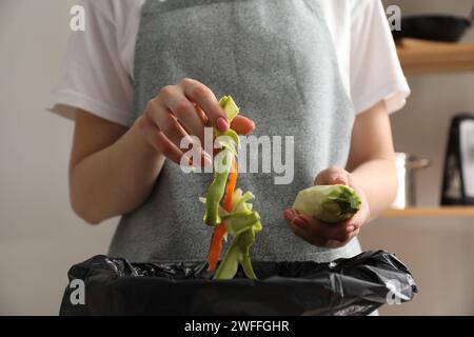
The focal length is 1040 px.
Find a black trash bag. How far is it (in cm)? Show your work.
Location: (240, 292)
Endpoints: (66, 292), (414, 285)
Apparent size = √((414 - 66)² + (292 - 285)²) = 348 px
Physical size ≈ 31.8 cm
Distance from the camera = focal length × physical size / apparent size = 1040 × 31.8 / 348 = 95.0 cm
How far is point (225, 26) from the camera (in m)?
1.487
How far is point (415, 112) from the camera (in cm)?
263.0
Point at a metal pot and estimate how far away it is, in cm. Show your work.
Location: (407, 179)
Endpoints: (402, 209), (411, 156)
Apparent size = √((411 - 402)² + (209 - 156)²) = 54 px
Physical size ≈ 12.8 cm
Distance from the camera = focal length × physical size / apparent size = 1040 × 12.8 / 54 = 246.5 cm
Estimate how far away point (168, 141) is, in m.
1.133
